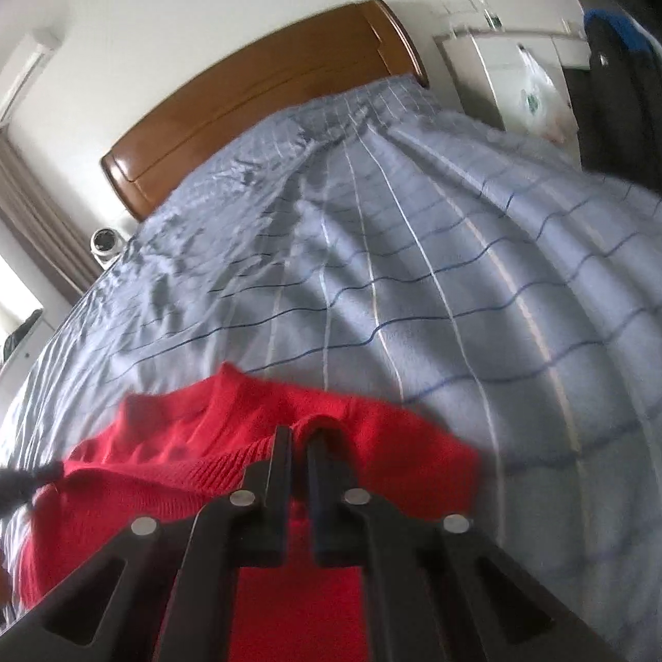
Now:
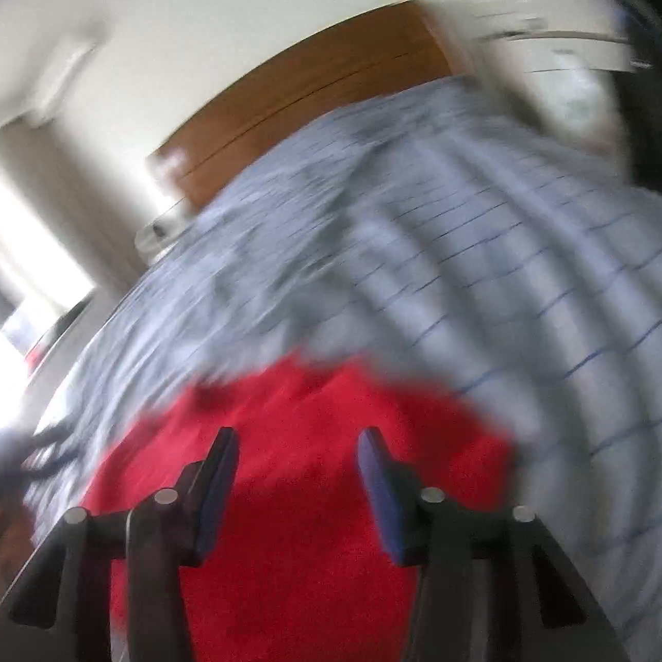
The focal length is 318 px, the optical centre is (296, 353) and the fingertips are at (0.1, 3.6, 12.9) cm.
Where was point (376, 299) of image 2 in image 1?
[320, 297]
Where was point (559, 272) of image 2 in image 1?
[520, 262]
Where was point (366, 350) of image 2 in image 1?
[310, 353]
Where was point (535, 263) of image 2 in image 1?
[492, 253]
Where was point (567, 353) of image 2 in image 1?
[536, 346]
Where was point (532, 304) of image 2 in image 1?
[492, 296]
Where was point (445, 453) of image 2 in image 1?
[396, 465]
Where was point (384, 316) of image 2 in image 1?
[328, 316]
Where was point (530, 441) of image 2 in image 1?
[496, 447]
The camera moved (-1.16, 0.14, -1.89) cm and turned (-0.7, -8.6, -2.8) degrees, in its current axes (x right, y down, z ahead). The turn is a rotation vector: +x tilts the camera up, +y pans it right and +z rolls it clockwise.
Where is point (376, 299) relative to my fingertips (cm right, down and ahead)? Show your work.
Same point in image 1: (320, 297)
Lens distortion: small
Corrected for the turn = (320, 297) rotated by (0.7, 8.6, 2.8) degrees = (372, 294)
Parallax in y = 294 − 299 = -5 px, too small to triangulate
Depth ≈ 27.8 cm
Right of the camera = (x − centre x) × depth ÷ focal length = (376 − 296) × 27.8 ÷ 318 = 7.0 cm
Down from the camera = (y − centre y) × depth ÷ focal length = (299 − 353) × 27.8 ÷ 318 = -4.7 cm
From the fingertips = (right, down, depth) − fingertips = (7.0, -4.7, 27.8) − (0.1, 3.6, 12.9) = (6.9, -8.3, 14.9) cm
Would the fingertips close on that exact spot? no
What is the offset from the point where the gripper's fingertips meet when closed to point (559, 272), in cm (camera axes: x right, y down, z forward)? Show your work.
Same point in image 1: (520, 262)
Lens distortion: too large to triangulate
Depth ≈ 16.7 cm
Right of the camera ≈ 19.2 cm
Down from the camera ≈ -5.8 cm
From the fingertips = (right, down, depth) − fingertips = (19.2, -5.8, 16.7) − (0.1, 3.6, 12.9) = (19.1, -9.4, 3.8) cm
Would the fingertips close on that exact spot? no
